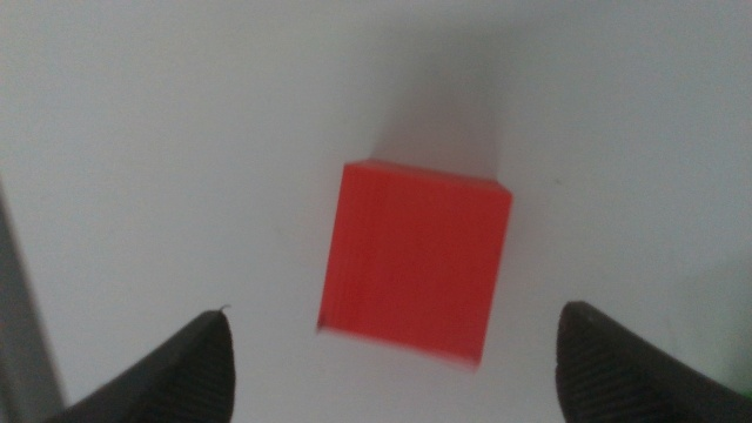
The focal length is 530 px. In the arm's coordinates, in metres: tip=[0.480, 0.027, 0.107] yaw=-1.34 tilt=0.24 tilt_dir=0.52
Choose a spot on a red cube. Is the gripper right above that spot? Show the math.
Red cube: at (421, 217)
Going straight down, the gripper lands at: (399, 298)
Offset right in the picture ≈ 0.007 m
Offset up in the picture ≈ 0.024 m
Picture right, in the arm's axes = (cos(yaw), sin(yaw)) = (cos(-1.34), sin(-1.34)) = (0.229, -0.973)
Picture up, in the arm's axes = (-sin(yaw), cos(yaw)) = (0.973, 0.229)
Move = offset right * picture right + offset up * picture up = 0.007 * (0.229, -0.973) + 0.024 * (0.973, 0.229) = (0.025, -0.001) m
Target = tip + move = (0.480, 0.027) + (0.025, -0.001) = (0.505, 0.026) m
Length of the move = sqrt(0.025^2 + (-0.001)^2) = 0.025 m
Lined up (within 0.02 m)? 0.025 >= 0.02, so no
